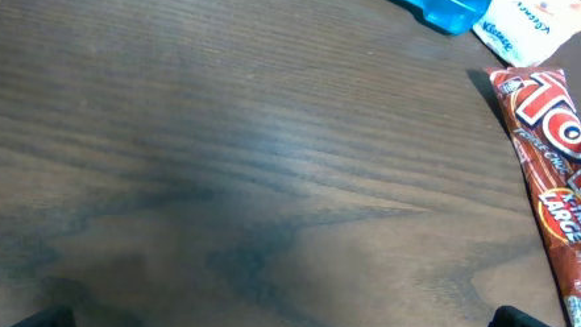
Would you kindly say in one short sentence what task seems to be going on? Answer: The gripper seems to be positioned over a wooden surface with a few items on it, but the exact task isn't clear.
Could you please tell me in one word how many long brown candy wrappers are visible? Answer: One
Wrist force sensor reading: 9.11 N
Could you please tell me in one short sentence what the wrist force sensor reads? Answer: The wrist force sensor reads 9.11 N.
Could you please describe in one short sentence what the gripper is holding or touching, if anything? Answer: The gripper does not appear to be holding anything.
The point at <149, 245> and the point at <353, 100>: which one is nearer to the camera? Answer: point at <149, 245>
